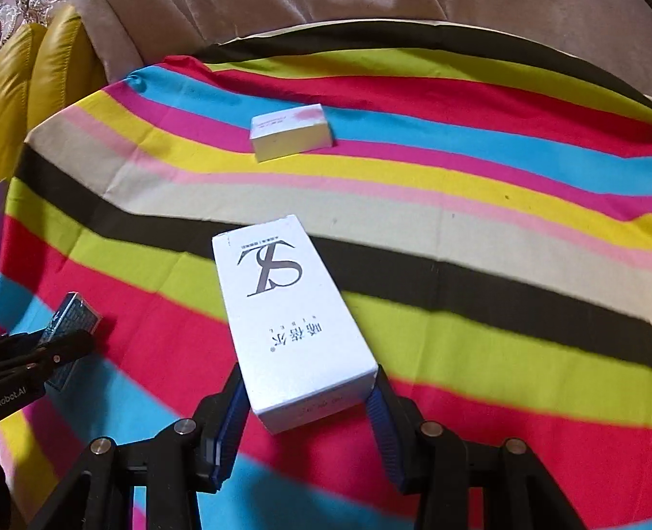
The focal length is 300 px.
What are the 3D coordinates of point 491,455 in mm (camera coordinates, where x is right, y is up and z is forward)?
(47, -51, 60)

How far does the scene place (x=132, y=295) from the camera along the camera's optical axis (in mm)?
209

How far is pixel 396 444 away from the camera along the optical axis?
6.8cm

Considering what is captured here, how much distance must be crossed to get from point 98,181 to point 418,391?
40.0 cm

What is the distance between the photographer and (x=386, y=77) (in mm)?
325

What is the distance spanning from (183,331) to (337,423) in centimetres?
11.7

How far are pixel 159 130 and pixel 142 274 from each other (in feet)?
0.774

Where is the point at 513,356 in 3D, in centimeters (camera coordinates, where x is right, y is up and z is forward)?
(10.7, -4.9, 13.8)

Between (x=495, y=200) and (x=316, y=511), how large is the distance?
0.869ft

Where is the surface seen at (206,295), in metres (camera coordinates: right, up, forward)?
(-0.084, -0.020, 0.197)

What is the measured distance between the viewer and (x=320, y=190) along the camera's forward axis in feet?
0.868

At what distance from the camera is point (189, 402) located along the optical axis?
0.470ft

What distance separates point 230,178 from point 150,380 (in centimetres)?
23.1

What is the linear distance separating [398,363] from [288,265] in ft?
0.272

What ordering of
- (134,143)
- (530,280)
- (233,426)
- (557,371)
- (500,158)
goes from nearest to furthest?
(233,426)
(557,371)
(530,280)
(500,158)
(134,143)

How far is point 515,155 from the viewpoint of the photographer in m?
0.275

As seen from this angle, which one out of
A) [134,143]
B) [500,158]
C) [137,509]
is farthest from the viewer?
[134,143]

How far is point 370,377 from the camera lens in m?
0.087

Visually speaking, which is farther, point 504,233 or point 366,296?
point 504,233

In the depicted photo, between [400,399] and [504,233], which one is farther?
[504,233]

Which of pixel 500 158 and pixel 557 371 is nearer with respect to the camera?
pixel 557 371

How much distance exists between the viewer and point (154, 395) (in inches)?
5.80

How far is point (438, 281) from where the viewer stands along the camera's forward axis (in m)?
0.180
